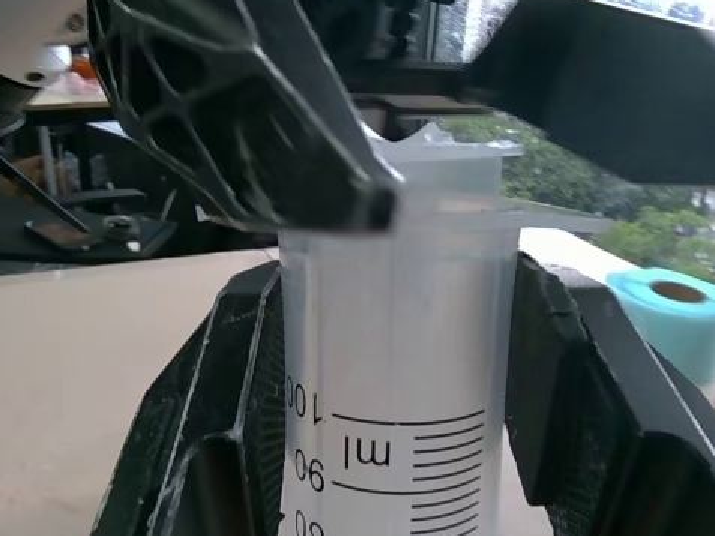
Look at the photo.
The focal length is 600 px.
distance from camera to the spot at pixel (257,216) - 3.5 inches
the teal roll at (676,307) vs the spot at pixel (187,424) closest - the spot at pixel (187,424)
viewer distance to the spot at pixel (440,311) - 3.2 inches
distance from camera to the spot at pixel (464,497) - 3.5 inches
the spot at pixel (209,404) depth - 2.5 inches
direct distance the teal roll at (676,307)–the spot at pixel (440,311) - 18.1 inches
